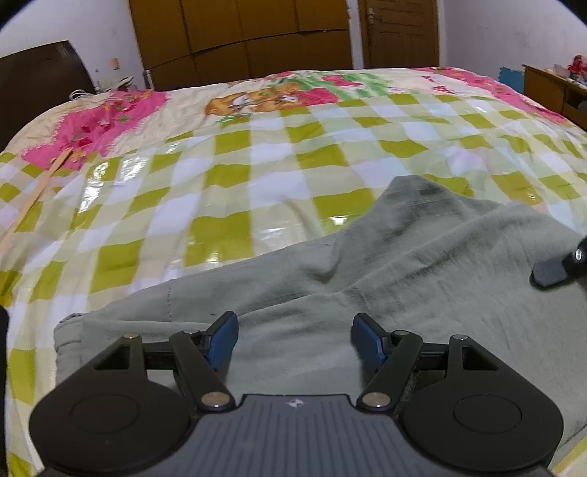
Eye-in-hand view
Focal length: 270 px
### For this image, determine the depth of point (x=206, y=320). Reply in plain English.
15.6 centimeters.

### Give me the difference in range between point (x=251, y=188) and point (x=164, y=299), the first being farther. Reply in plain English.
10.0 centimeters, approximately.

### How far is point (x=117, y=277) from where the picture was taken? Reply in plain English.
Estimated at 20.6 centimeters.

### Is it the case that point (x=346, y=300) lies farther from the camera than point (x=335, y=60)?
no

